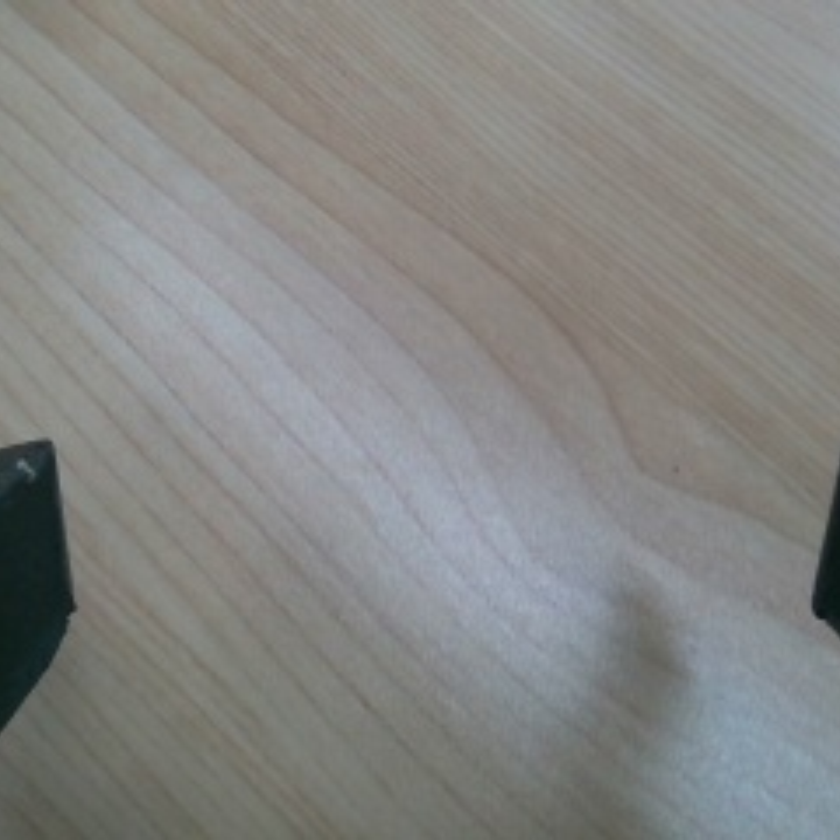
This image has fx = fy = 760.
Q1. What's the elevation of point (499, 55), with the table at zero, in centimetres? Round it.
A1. It's 0 cm up.

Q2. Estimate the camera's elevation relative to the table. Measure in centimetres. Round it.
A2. It's 12 cm up.

